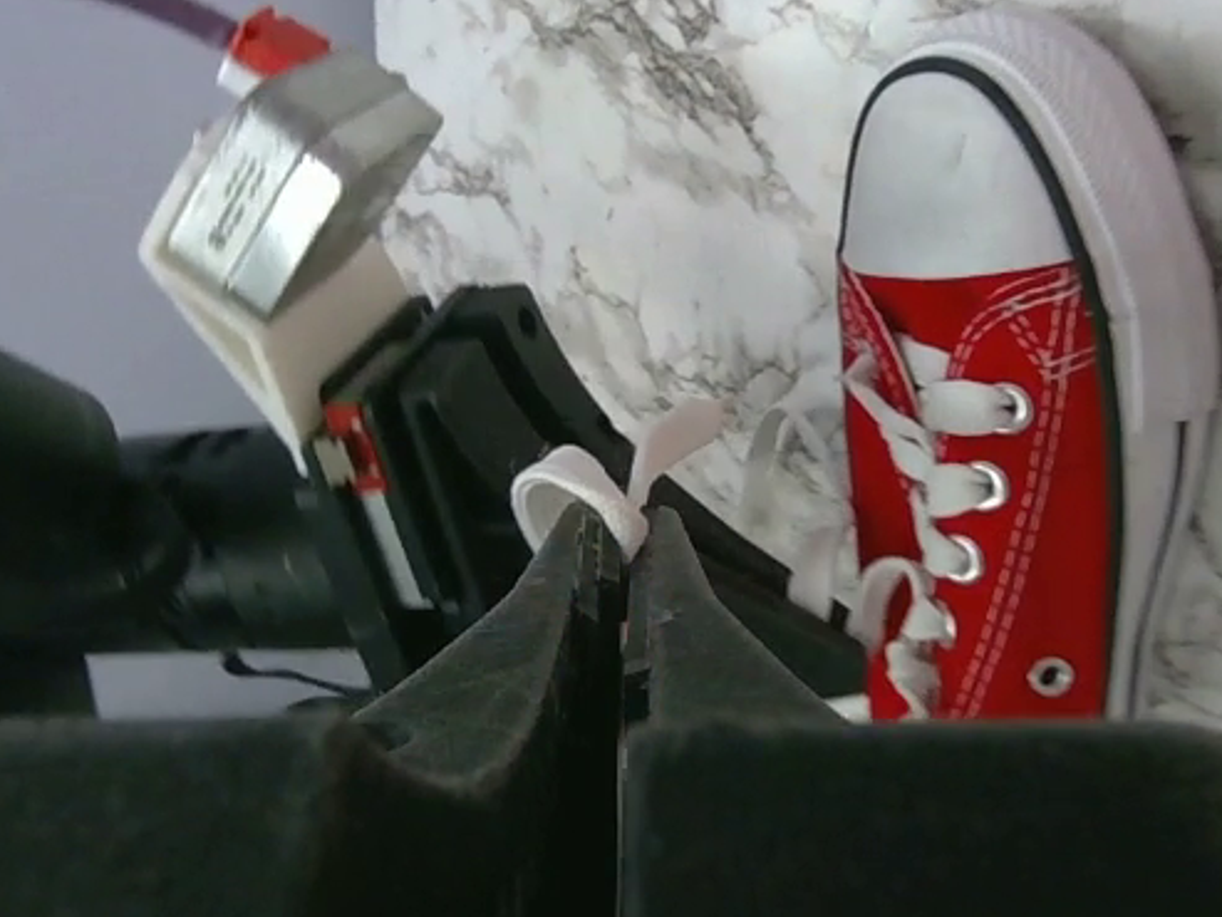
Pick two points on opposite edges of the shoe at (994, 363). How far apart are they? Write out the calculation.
Real span ~ 7.6 cm
Opposite edges: (846, 369), (1217, 356)
Span in the image = sqrt((1217 - 846)**2 + (369 - 356)**2) = 371 px
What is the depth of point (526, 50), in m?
0.452
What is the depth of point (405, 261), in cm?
62.7
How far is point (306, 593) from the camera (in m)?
0.236
